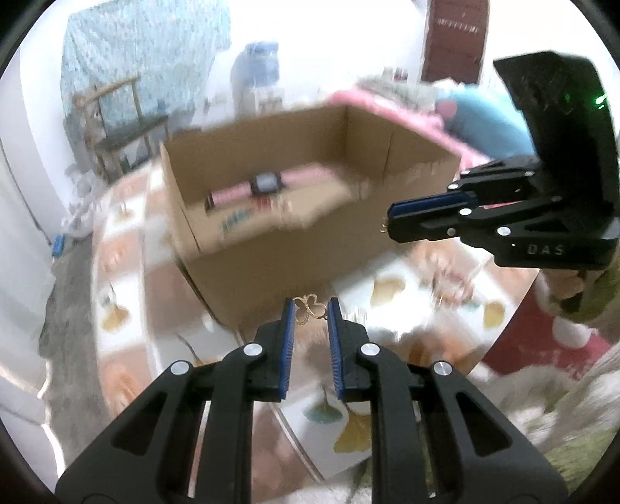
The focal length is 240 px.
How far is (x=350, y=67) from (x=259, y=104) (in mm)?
985

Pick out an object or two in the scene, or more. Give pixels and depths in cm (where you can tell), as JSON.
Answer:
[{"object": "thin gold butterfly-shaped jewel", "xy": [315, 308]}, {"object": "wooden chair", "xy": [116, 116]}, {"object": "open cardboard box", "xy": [271, 264], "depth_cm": 16.3}, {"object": "leaf-patterned cloth", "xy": [388, 291], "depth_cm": 23.5}]

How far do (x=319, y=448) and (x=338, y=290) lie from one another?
15.1cm

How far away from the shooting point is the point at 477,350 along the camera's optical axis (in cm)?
18.5

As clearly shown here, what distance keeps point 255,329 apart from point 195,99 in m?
1.816

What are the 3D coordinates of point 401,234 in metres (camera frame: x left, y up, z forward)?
(-0.058, 0.009, 0.147)

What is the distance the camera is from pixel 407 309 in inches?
8.76

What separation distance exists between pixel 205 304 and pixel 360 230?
0.136 m

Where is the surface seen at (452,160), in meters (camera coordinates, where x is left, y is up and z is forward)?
(-0.150, 0.094, 0.213)

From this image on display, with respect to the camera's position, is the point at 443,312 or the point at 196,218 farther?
the point at 196,218

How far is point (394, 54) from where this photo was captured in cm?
177.9

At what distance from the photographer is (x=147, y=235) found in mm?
276

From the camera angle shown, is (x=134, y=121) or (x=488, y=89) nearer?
(x=134, y=121)

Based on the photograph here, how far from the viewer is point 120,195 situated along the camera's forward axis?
348mm

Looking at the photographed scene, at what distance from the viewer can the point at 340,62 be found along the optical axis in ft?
5.336

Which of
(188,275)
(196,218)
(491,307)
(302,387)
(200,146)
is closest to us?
(188,275)

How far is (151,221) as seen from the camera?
0.969ft

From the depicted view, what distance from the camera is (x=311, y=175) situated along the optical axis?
37.0 cm
